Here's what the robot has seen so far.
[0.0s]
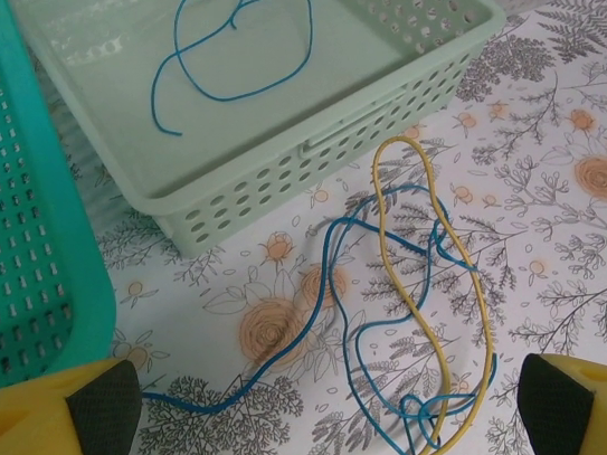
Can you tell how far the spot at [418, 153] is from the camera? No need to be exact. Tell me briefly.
Approximately 317 mm.
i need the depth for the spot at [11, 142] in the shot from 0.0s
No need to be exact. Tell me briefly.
Roughly 317 mm.
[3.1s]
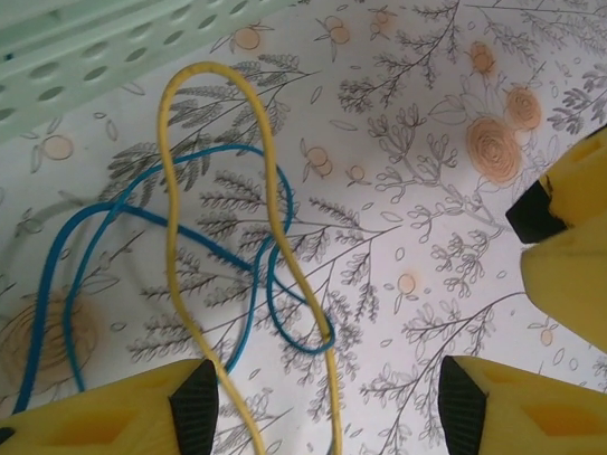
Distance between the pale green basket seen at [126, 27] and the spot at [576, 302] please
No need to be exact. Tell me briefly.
Approximately 136 mm.
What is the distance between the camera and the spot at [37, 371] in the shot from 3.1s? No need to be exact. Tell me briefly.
Approximately 139 mm.
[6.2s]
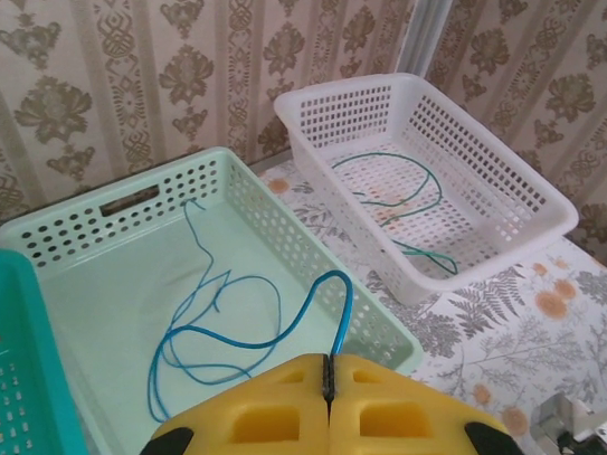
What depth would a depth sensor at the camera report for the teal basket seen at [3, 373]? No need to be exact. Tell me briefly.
Looks like 409 mm.
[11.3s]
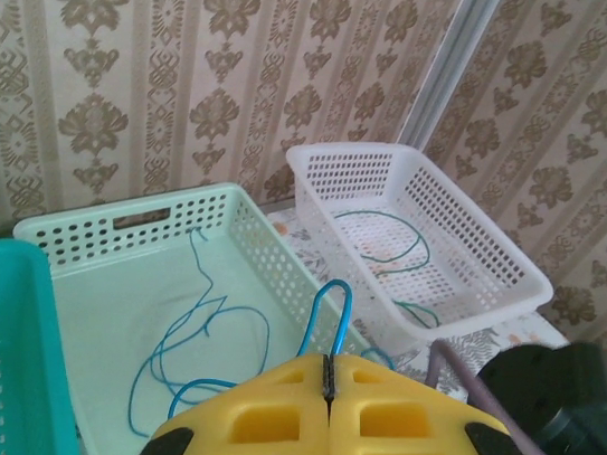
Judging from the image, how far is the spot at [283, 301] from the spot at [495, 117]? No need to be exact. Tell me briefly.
I get 473 mm.
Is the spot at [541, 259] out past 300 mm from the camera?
Yes.
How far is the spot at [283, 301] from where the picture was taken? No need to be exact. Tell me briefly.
The depth is 537 mm.
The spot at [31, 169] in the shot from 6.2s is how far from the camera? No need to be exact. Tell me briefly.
The camera is 446 mm from the spot at [31, 169] in the shot from 6.2s.
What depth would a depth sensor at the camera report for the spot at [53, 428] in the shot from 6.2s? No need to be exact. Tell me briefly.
Estimated at 322 mm.
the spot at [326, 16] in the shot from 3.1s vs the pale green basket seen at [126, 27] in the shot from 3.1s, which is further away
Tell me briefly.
I think the spot at [326, 16] in the shot from 3.1s.
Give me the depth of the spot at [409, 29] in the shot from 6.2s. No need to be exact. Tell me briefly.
The camera is 712 mm from the spot at [409, 29] in the shot from 6.2s.
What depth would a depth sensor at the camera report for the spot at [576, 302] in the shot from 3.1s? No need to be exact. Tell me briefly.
I'd estimate 96 mm.
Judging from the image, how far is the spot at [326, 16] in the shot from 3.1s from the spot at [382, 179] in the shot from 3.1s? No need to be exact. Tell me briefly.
Straight line: 84 mm.
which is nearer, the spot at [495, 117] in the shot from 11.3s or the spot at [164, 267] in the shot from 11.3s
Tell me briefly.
The spot at [164, 267] in the shot from 11.3s, by the look of it.
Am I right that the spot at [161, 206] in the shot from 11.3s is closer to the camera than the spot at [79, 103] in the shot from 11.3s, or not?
No.
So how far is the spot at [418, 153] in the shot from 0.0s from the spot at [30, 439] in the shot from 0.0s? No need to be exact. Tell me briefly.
My estimate is 294 mm.
